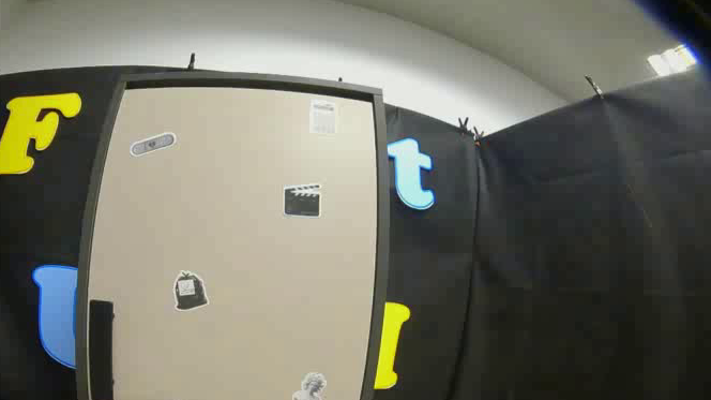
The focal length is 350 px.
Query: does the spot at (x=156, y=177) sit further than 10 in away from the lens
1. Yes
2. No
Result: 1. Yes
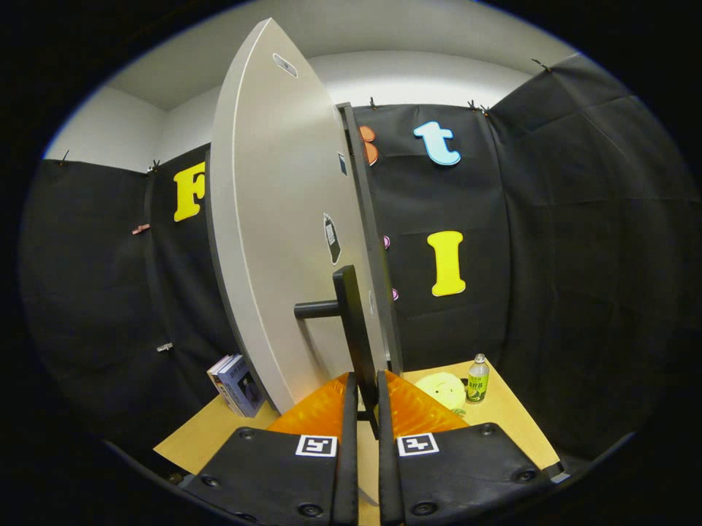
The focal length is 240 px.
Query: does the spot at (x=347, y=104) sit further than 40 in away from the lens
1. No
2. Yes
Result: 1. No
